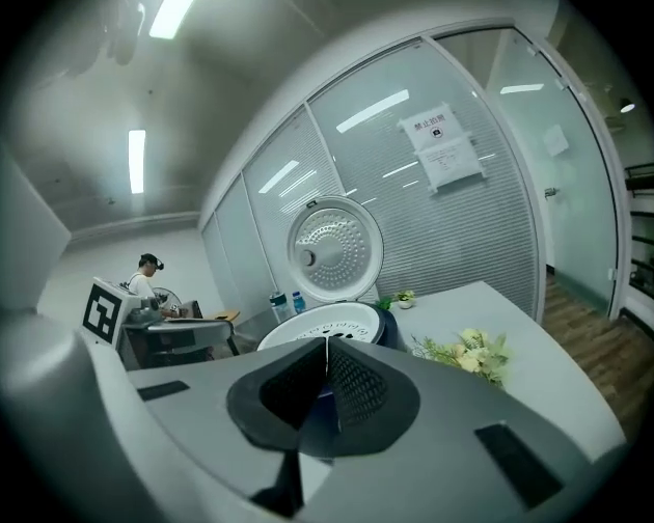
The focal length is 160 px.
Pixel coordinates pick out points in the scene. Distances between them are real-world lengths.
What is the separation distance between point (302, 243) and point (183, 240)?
3.706 metres

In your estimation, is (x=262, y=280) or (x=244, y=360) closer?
(x=244, y=360)

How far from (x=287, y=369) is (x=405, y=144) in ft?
3.704

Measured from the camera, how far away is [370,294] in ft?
3.631

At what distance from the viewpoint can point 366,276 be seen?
1.158 feet

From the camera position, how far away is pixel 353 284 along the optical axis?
374 mm

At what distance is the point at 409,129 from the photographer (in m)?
0.700

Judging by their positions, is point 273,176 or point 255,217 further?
point 255,217

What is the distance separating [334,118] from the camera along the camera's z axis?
918mm

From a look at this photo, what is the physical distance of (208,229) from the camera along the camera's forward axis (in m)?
2.565

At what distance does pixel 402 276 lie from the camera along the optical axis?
3.181 feet

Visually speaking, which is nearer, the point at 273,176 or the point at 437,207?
the point at 437,207

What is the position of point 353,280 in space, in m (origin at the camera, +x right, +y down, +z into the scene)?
(0.064, 0.047, 0.374)

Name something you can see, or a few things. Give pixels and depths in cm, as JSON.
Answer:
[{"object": "paper sheet", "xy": [444, 136], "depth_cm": 60.9}]

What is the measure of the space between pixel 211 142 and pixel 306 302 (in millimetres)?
3008

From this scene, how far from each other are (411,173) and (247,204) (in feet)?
5.566

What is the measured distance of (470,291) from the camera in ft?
1.735

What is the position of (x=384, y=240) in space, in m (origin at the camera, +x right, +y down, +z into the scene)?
(0.375, -0.138, 0.980)
